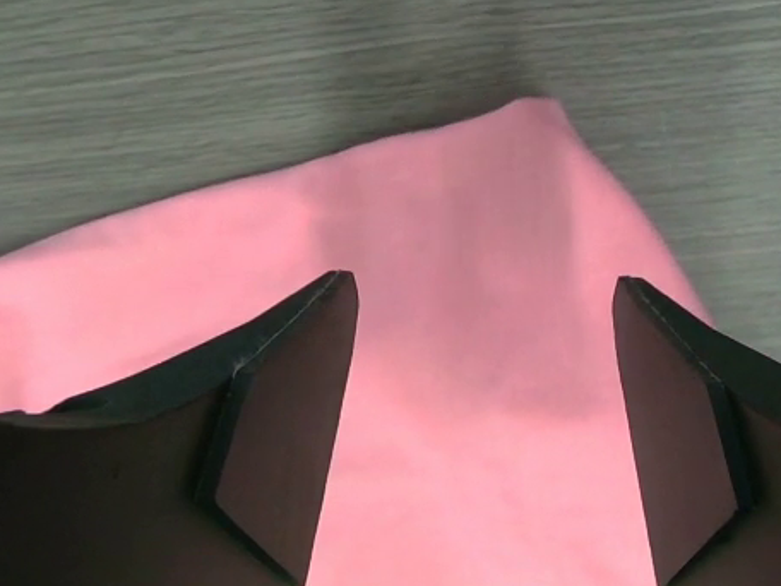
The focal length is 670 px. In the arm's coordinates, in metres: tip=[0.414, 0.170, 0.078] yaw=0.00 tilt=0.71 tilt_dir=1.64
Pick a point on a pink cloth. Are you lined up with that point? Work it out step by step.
Pink cloth: at (483, 504)
Going straight down, the gripper lands at: (495, 238)
Offset right in the image ≈ -0.004 m
Offset up in the image ≈ -0.093 m
Image right, in the arm's axes = (cos(yaw), sin(yaw)) = (cos(0.00), sin(0.00)) = (1.000, 0.000)
Image up, in the arm's axes = (-sin(yaw), cos(yaw)) = (0.000, 1.000)
Move = offset right × image right + offset up × image up = -0.004 × (1.000, 0.000) + (-0.093) × (0.000, 1.000) = (-0.004, -0.093) m
New position = tip + move = (0.414, 0.170) + (-0.004, -0.093) = (0.410, 0.077) m
Distance to move = √((-0.004)² + (-0.093)²) = 0.093 m
Lined up (within 0.02 m)? 0.093 ≥ 0.02, so no
